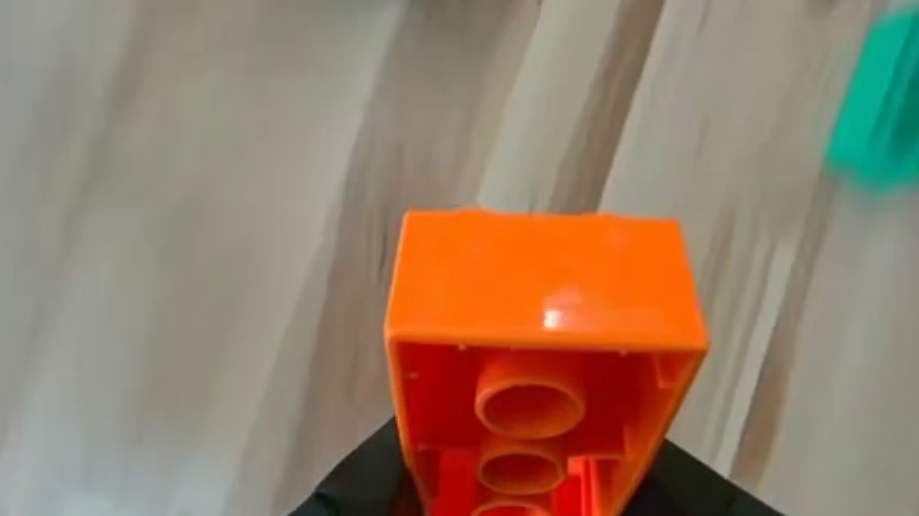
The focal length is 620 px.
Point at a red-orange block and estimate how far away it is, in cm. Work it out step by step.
Position in the image: (549, 335)
Edges: (392, 385), (682, 394)
Apparent span = sqrt((682 - 392)^2 + (394 - 385)^2) = 290 px
Physical span ≈ 3.1 cm
Distance = focal length * physical span / apparent span = 620 * 3.1 / 290 = 6.6 cm
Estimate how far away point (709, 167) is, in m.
0.235
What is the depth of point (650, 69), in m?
0.227
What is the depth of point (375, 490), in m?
0.075
